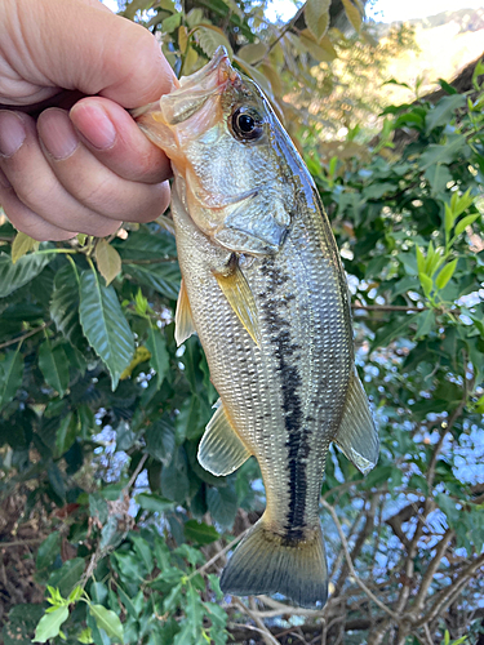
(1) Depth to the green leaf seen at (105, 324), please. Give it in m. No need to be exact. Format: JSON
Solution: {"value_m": 0.34}
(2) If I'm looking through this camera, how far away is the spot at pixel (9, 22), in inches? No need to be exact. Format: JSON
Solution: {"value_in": 9}
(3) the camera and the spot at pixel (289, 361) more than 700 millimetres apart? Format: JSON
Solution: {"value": false}
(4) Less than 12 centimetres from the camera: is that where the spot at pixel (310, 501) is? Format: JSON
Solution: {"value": false}
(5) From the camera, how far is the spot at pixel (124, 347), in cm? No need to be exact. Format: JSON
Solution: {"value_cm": 34}
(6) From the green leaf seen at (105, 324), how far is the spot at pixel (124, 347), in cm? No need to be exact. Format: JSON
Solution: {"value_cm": 2}
